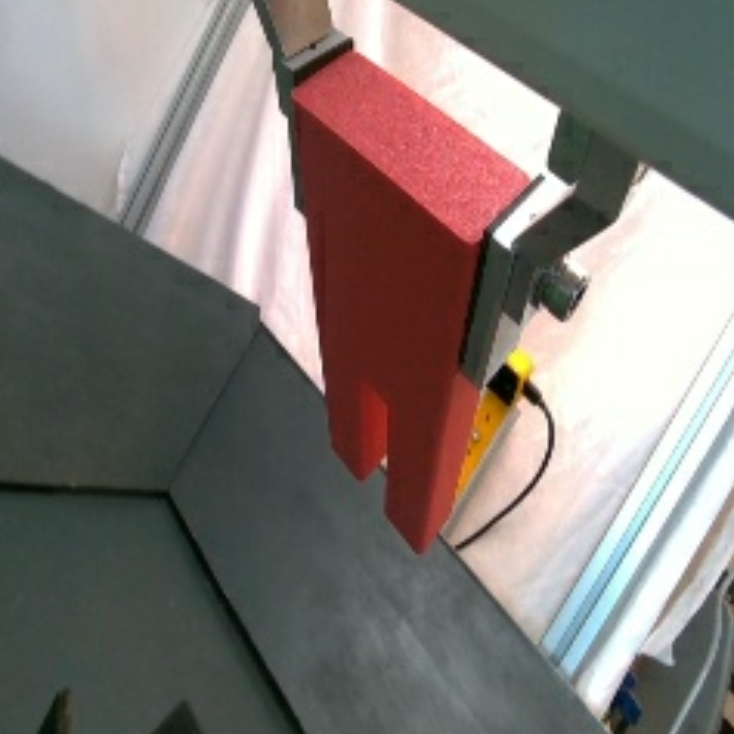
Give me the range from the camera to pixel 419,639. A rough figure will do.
Somewhere near 46 cm.
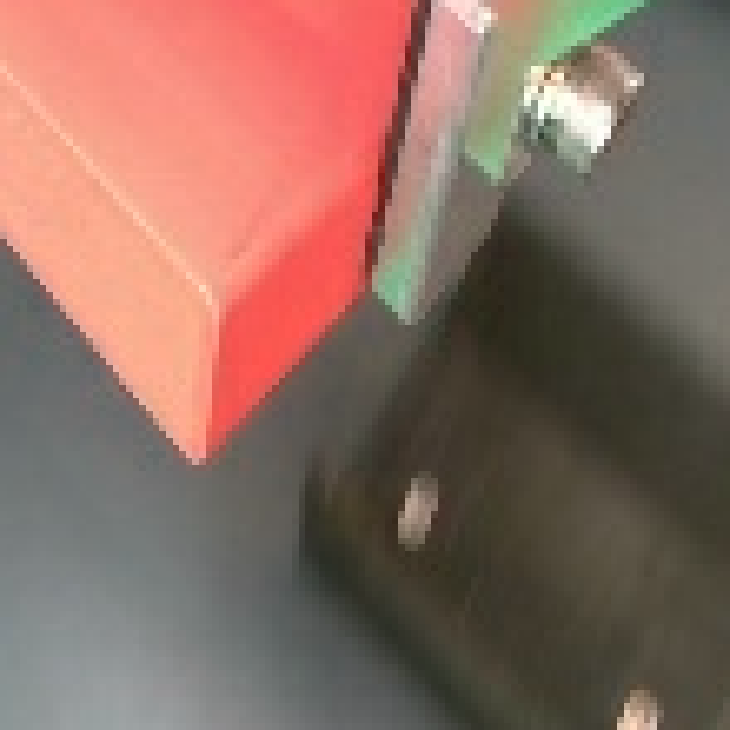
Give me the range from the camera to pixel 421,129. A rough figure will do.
Somewhere near 12 cm.
